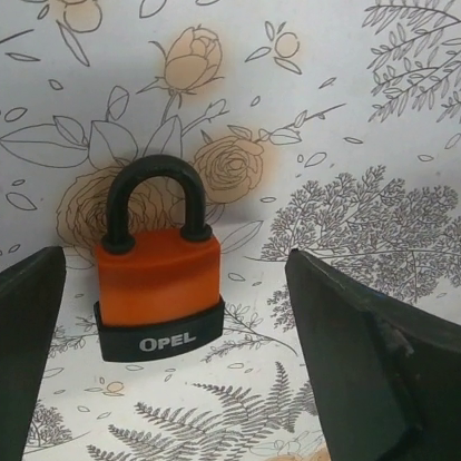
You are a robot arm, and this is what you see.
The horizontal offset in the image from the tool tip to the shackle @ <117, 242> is 1.8 centimeters to the left.
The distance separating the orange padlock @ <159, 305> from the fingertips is 1.6 centimeters.
